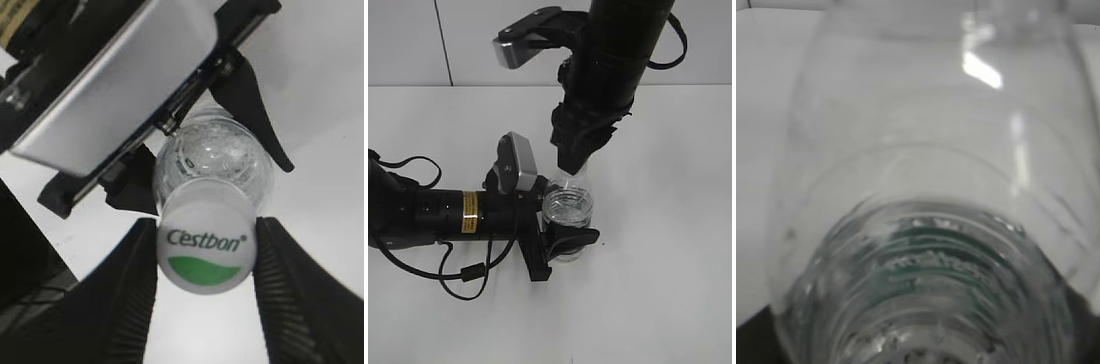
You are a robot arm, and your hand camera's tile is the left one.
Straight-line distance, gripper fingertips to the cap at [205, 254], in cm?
1.1 centimetres
